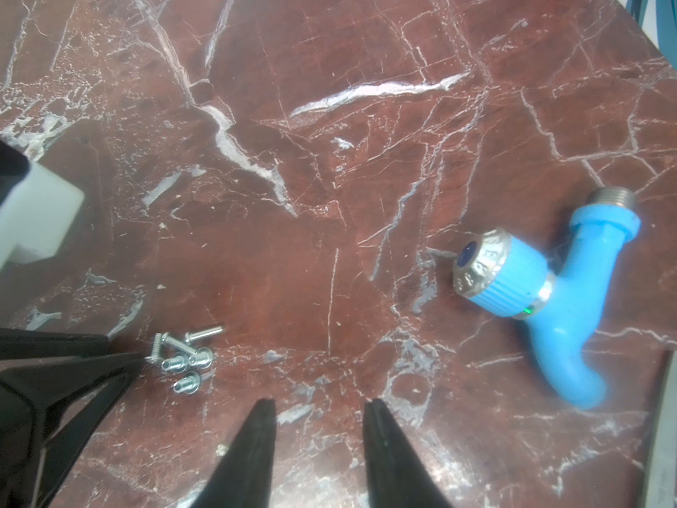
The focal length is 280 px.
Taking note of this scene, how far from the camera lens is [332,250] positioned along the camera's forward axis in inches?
7.33

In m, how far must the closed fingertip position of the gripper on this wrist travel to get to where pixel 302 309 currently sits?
0.086

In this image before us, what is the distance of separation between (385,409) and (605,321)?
0.530ft

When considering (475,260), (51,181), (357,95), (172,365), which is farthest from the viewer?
(357,95)

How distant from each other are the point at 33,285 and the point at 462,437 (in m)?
0.289

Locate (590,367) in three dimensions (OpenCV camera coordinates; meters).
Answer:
(0.138, 0.058, 0.169)

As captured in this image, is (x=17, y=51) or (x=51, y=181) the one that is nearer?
(x=51, y=181)

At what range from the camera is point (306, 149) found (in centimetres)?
20.2

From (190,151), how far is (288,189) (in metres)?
0.081

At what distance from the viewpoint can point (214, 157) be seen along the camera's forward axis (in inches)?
7.98

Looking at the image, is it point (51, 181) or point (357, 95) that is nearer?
point (51, 181)

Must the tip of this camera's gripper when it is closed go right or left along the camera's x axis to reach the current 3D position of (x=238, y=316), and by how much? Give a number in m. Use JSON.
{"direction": "left", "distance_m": 0.057}

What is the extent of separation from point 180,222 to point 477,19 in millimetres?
262

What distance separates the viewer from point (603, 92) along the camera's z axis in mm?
207

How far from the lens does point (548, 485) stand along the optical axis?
157 mm

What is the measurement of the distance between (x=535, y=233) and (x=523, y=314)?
0.060m

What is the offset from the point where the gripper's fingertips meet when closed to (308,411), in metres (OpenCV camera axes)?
(-0.012, 0.035, 0.070)

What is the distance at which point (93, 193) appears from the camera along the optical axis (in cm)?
19.8

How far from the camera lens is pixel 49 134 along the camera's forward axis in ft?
0.689

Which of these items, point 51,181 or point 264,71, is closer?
point 51,181

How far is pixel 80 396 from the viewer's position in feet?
0.385

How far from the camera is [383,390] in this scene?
0.550ft

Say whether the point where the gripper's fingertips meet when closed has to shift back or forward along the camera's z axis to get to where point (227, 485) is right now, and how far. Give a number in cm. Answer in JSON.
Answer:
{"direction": "back", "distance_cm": 3.6}

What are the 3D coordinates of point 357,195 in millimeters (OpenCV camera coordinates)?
(12, -37, 194)

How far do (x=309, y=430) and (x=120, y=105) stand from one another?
26.3 centimetres

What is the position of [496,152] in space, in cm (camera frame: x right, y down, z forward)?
(10.5, -6.3, 19.9)

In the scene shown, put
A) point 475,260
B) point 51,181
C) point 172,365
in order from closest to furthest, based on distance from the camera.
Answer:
point 51,181, point 475,260, point 172,365
